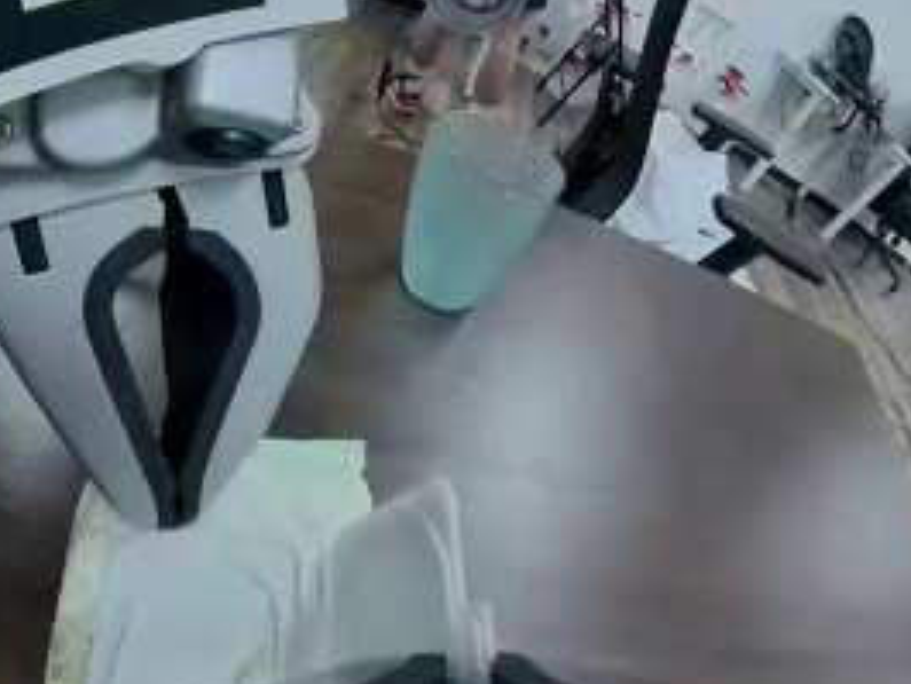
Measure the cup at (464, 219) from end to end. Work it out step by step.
Real span ≈ 11.5 cm
Opposite edges: (423, 303), (510, 128)
Apparent span = √((510 − 423)² + (303 − 128)²) = 195 px
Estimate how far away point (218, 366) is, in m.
0.146
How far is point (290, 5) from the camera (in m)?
0.092
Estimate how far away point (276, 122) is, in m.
0.104
